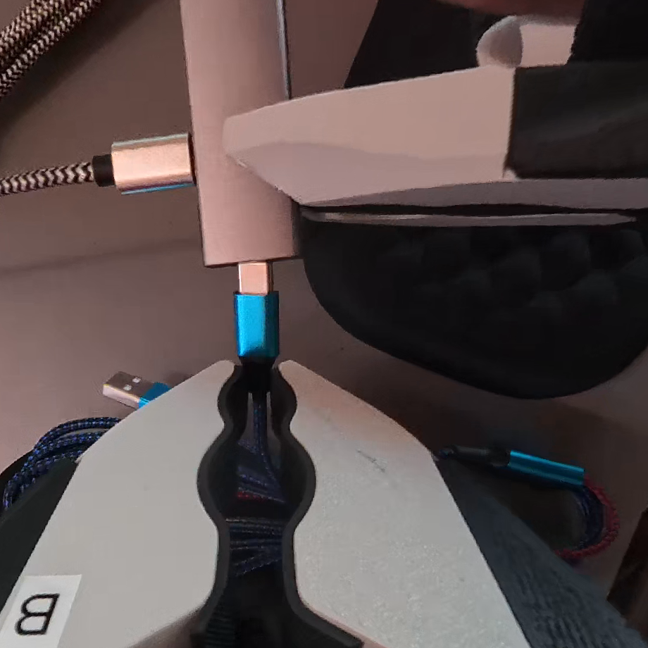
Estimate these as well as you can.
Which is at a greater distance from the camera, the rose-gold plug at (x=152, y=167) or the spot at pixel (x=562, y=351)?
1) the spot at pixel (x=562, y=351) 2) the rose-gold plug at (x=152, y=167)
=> 1
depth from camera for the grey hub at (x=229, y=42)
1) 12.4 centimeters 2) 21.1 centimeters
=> 1
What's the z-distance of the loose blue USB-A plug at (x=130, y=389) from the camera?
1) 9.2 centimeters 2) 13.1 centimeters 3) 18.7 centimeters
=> 3
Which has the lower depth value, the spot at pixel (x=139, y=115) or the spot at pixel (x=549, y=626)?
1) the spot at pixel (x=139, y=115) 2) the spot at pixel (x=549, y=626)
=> 2
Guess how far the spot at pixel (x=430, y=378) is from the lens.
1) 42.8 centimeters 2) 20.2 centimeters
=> 2
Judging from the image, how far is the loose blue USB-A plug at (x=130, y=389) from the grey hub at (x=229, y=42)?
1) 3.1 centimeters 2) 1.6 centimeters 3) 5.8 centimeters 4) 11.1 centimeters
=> 4
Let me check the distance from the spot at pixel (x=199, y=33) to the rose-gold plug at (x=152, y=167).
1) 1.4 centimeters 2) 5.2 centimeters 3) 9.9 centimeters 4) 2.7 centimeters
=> 4
